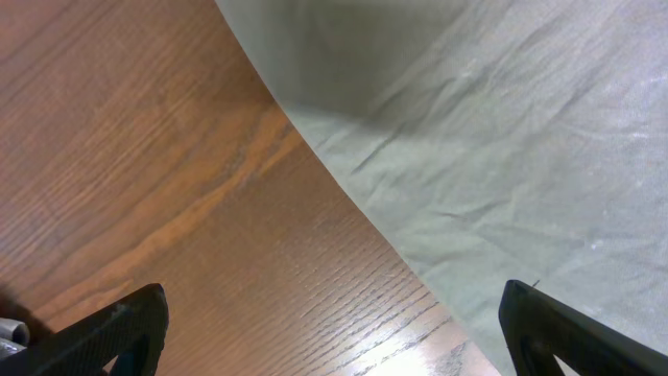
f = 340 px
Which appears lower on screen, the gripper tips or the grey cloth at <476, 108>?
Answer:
In the frame, the gripper tips appear lower than the grey cloth at <476, 108>.
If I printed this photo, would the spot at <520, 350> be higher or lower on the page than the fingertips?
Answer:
In the photo, the spot at <520, 350> appears lower than the fingertips.
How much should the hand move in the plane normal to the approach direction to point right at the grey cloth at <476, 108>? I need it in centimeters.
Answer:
Move the gripper 8.9 centimeters right and 2.9 centimeters up.
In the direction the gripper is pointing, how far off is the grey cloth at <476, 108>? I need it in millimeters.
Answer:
The grey cloth at <476, 108> is 140 millimeters ahead.
